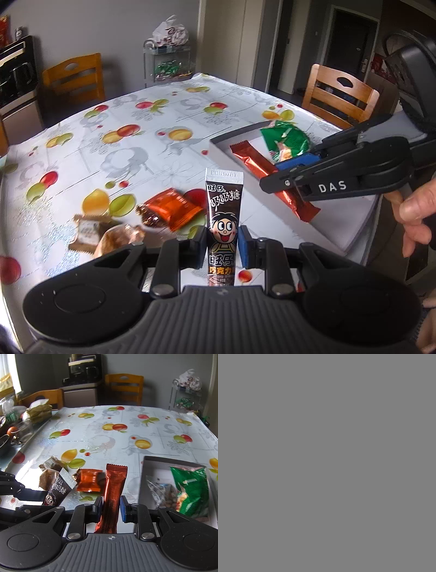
The camera sees the small orange packet at (x=172, y=208) at a depth of two hundred sixty-nine millimetres.
Along the camera's viewing axis, the fruit-print tablecloth at (x=136, y=152) is three hundred eighty-seven millimetres out.
Measured point to point, the tan pastry wrapper at (x=117, y=239) and the small brown packet at (x=87, y=233) are fifty-one millimetres apart.
